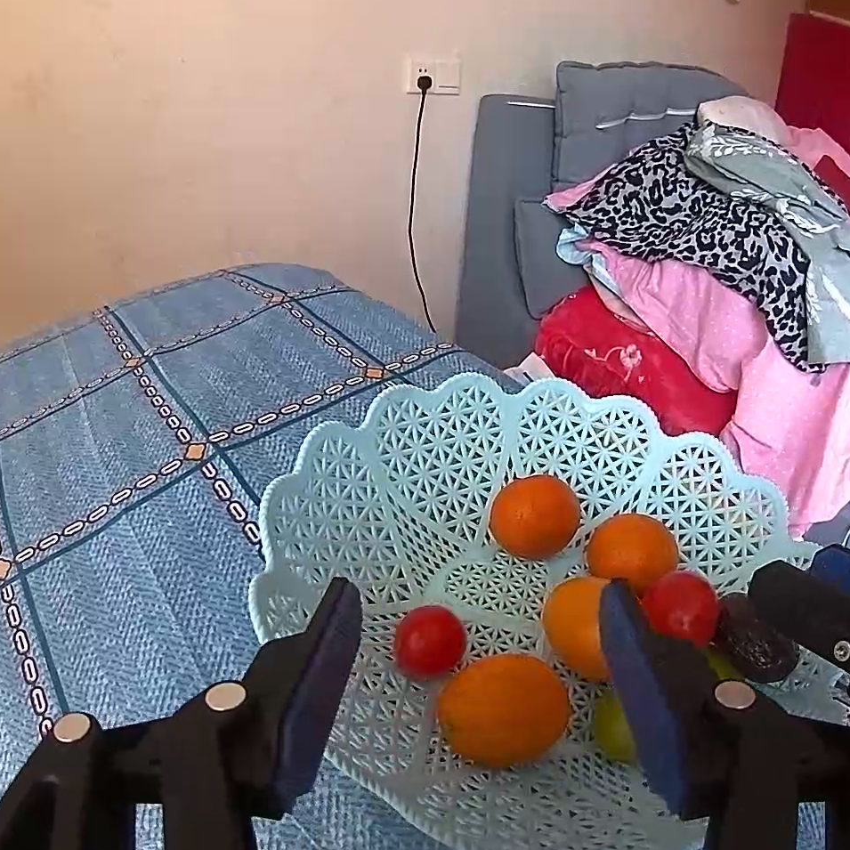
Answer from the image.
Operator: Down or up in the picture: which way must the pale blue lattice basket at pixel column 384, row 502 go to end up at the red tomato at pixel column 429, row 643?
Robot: Down
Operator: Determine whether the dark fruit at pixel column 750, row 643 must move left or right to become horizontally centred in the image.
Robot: Left
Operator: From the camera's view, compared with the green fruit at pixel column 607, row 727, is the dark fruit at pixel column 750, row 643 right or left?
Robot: Right
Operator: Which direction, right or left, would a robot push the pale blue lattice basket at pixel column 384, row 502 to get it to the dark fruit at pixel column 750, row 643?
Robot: Right
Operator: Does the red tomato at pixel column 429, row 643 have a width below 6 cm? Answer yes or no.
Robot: Yes
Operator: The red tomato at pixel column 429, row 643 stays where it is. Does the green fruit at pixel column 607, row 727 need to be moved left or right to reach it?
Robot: Left
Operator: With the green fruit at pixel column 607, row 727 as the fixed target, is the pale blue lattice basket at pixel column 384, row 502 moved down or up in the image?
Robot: Down
